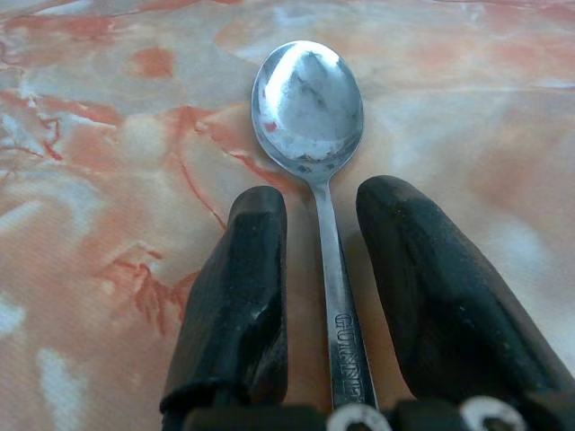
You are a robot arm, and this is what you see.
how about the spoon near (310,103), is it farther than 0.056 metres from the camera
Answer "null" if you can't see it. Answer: Yes
